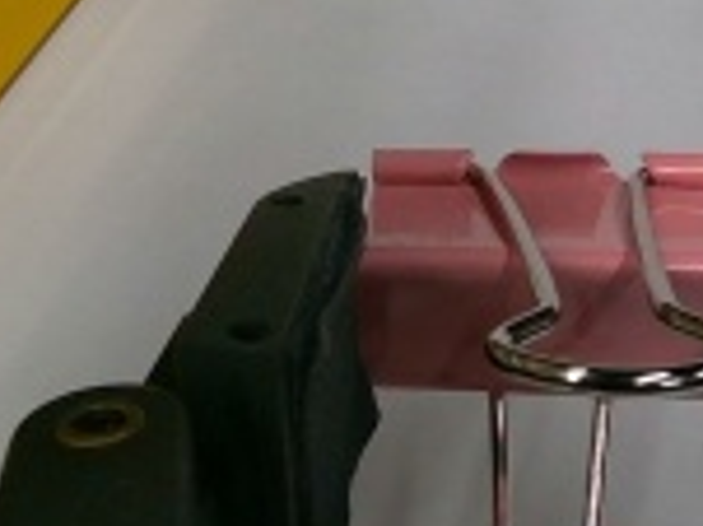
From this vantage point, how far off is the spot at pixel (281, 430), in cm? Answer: 7.4 centimeters
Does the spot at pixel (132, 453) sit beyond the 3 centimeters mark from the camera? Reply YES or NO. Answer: YES
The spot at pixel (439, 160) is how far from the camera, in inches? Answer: 3.9 inches
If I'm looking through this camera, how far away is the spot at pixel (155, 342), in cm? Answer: 16.6 centimeters
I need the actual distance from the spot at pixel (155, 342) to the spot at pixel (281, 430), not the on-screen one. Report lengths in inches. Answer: 3.7 inches
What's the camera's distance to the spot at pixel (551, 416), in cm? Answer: 15.1 centimeters
